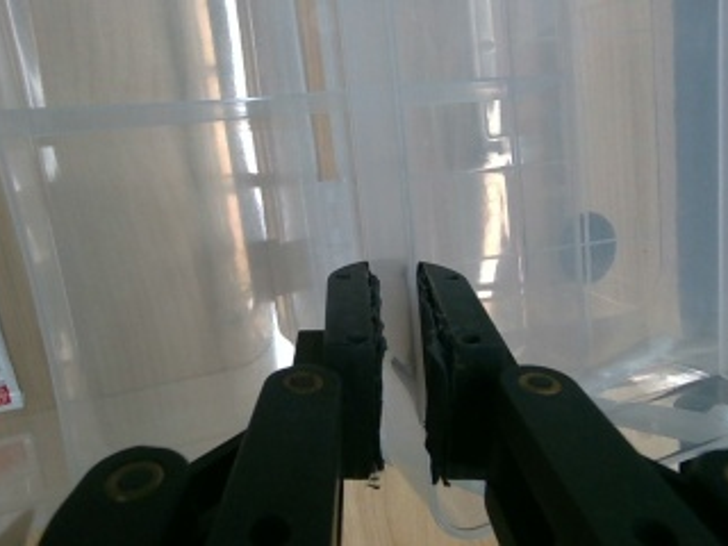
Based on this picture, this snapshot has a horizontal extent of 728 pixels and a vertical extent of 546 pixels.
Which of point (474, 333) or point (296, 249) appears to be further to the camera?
point (296, 249)

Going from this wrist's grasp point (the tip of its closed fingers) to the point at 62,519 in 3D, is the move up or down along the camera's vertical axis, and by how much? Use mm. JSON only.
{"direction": "down", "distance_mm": 19}

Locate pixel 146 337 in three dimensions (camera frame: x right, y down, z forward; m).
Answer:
(-0.115, 0.034, 0.258)

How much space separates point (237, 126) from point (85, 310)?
0.12 metres

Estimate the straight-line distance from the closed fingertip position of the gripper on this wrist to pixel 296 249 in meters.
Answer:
0.17

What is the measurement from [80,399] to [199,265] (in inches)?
3.58

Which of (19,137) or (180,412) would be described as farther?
(180,412)

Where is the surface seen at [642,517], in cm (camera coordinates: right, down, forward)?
(2.8, 2.4, 4.9)

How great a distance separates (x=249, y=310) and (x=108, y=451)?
0.10 meters

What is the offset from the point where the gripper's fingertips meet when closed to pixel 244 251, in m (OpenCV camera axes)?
(-0.072, -0.018, 0.159)

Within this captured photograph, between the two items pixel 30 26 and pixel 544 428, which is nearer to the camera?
pixel 544 428

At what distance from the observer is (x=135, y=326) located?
10.07 inches

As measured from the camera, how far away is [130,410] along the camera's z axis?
26.0 cm

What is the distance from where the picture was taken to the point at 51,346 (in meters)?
0.24

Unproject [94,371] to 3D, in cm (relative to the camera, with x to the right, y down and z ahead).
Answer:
(-13.9, 5.1, 25.1)

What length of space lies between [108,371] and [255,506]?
23.9 cm

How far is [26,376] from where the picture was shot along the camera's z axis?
0.24 m

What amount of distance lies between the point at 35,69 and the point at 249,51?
102 millimetres

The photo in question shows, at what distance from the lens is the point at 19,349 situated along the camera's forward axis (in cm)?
23.7

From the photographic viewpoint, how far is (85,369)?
24.9 centimetres

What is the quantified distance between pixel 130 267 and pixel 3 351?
0.226ft

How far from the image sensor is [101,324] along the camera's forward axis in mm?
250

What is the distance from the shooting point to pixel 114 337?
0.25 m

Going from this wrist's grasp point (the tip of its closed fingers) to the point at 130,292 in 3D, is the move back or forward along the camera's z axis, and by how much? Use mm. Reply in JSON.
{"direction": "forward", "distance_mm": 141}

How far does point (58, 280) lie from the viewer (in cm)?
24.1
